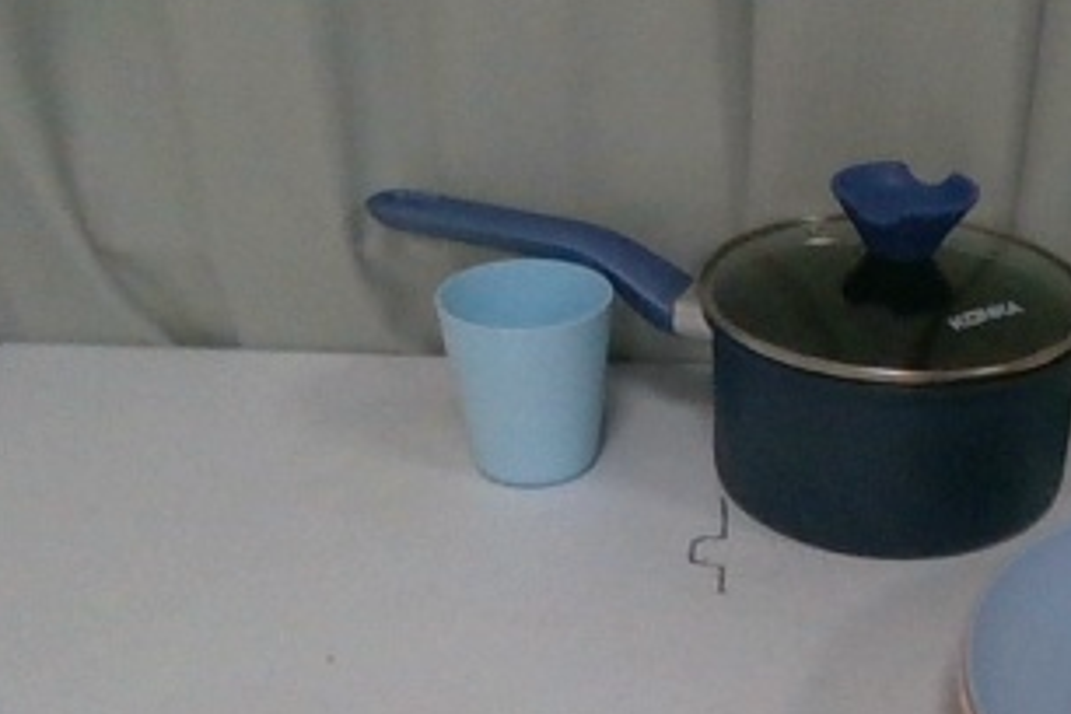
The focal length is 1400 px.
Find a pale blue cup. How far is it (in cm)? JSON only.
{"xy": [523, 323], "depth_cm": 63.3}
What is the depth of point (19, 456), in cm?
64.0
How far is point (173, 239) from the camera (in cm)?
68.6
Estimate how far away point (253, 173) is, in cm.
65.2
